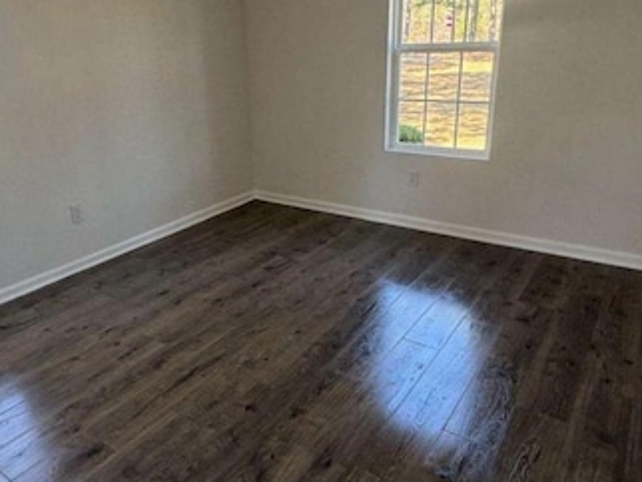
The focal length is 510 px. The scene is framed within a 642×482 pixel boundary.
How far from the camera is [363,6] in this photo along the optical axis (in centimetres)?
384

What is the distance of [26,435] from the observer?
196 centimetres

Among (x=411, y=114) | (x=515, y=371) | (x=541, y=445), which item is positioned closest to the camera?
(x=541, y=445)

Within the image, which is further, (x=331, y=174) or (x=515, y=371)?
(x=331, y=174)

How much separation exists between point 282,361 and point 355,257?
1.33 meters

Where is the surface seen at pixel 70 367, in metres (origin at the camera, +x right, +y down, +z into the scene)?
(-1.22, 0.61, 2.38)

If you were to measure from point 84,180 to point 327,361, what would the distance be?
214cm

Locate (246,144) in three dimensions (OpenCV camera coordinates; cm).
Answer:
(-74, -93, 475)

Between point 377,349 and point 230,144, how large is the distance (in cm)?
272

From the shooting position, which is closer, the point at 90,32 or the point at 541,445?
the point at 541,445

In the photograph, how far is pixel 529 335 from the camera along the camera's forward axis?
2.67m

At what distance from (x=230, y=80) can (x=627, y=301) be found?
3394mm

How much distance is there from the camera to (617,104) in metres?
3.21

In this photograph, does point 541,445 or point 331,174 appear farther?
point 331,174

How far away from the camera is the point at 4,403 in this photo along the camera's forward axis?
214cm

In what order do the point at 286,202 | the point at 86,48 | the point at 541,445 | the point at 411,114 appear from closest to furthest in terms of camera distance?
the point at 541,445 → the point at 86,48 → the point at 411,114 → the point at 286,202

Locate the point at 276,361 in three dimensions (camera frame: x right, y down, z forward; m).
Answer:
(-0.23, 0.57, 2.45)

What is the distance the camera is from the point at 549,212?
361cm

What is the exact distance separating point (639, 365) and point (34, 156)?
3.46 meters

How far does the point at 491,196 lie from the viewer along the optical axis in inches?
149

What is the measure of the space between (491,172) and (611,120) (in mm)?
782

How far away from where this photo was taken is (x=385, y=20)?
149 inches

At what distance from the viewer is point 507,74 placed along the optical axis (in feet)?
11.4
